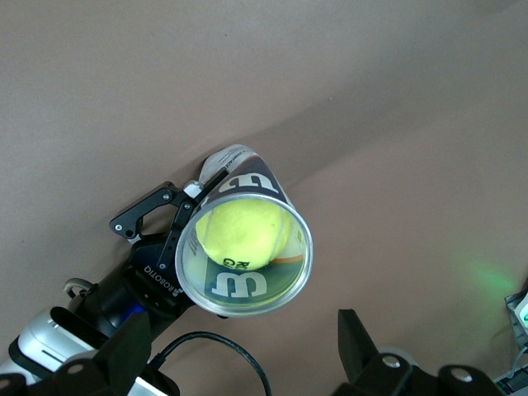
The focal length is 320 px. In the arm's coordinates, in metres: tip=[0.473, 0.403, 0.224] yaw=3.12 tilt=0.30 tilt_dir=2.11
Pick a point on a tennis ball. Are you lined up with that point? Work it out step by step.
Tennis ball: at (242, 234)
Where the gripper would land: (233, 249)
Gap right in the image ≈ 0.007 m
Gap up in the image ≈ 0.011 m
Image right, in the arm's axes = (cos(yaw), sin(yaw)) = (cos(3.12), sin(3.12)) = (-1.000, 0.022)
Image up, in the arm's axes = (-sin(yaw), cos(yaw)) = (-0.022, -1.000)
Move = gap right · image right + gap up · image up = 0.007 · (-1.000, 0.022) + 0.011 · (-0.022, -1.000) = (-0.007, -0.011) m
Goal = tip + move = (0.473, 0.403) + (-0.007, -0.011) = (0.466, 0.392) m
Distance to move = √((-0.007)² + (-0.011)²) = 0.013 m
Lined up (within 0.02 m)? 0.013 < 0.02, so yes
